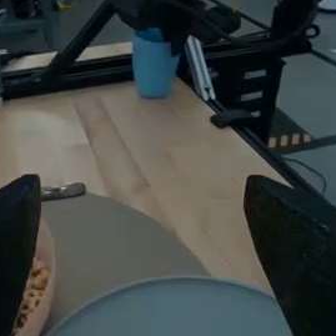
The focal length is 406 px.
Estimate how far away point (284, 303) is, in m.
0.089
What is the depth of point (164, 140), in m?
0.541
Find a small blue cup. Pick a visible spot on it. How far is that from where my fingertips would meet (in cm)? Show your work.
Where the fingertips would meet: pixel (151, 197), depth ≈ 11.0 cm
Small blue cup: pixel (154, 65), depth ≈ 61.3 cm
Ahead = object depth − fingertip depth = 61.3 − 11.0 = 50.3 cm
Right of the fingertips ≈ 5.1 cm
Down from the fingertips ≈ -11.1 cm
Total distance = √(ahead² + right² + down²) = √(50.3² + 5.1² + (-11.1)²) = 51.8 cm
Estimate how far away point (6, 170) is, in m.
0.497
